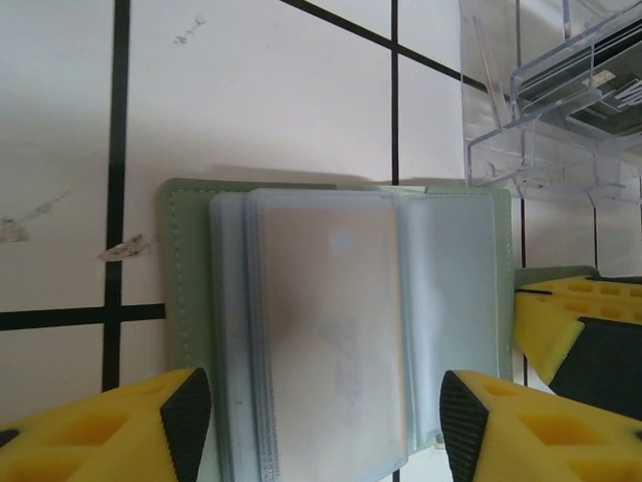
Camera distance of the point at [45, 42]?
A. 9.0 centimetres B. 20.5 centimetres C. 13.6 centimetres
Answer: A
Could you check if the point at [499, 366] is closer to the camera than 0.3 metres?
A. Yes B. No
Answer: A
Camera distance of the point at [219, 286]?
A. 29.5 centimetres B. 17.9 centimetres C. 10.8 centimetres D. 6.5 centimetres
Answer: C
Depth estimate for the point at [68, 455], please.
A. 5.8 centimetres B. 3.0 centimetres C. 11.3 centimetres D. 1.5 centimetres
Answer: A
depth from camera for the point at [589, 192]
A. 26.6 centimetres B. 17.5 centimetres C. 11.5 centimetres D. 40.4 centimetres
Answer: A
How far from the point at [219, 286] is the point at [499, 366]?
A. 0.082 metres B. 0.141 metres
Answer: B
